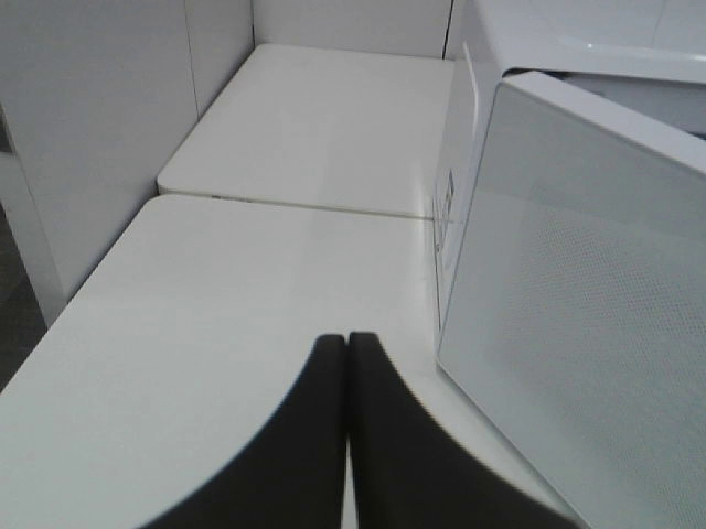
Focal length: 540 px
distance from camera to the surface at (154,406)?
Around 0.418 m.
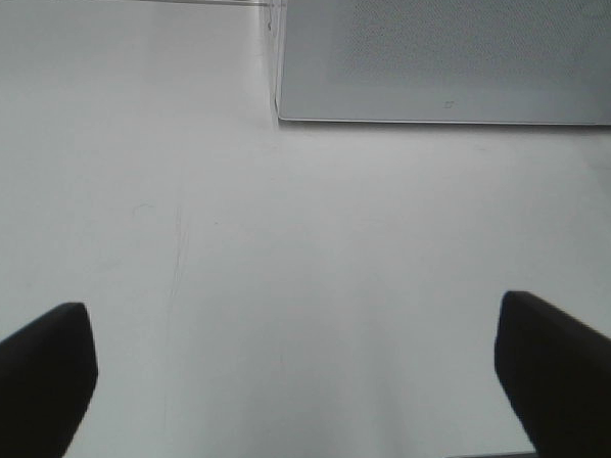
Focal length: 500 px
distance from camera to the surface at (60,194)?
Around 0.455 m.
